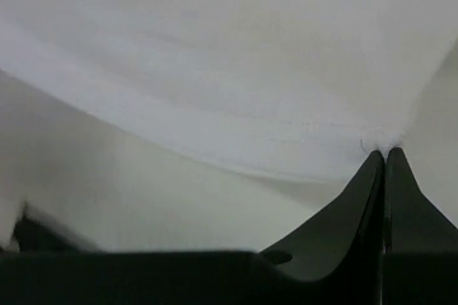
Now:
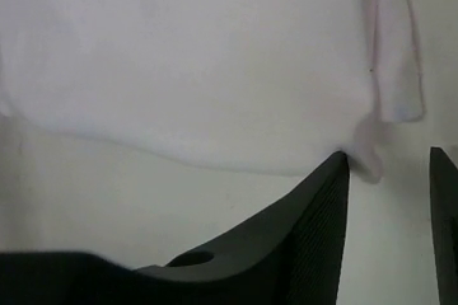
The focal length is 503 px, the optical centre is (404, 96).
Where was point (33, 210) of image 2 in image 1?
[108, 175]
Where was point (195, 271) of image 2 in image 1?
on the gripper
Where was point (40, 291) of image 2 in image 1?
on the gripper
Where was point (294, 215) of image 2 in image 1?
on the gripper
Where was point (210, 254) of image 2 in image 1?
on the gripper
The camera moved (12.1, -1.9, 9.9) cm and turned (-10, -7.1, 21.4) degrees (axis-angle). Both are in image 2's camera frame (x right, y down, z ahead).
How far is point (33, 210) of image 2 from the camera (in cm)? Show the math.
In image 1: (108, 175)
Lens distortion: too large to triangulate
Depth ≈ 41.3 cm
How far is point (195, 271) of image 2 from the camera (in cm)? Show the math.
In image 1: it moves with the camera, so can't triangulate
Depth ≈ 6.6 cm
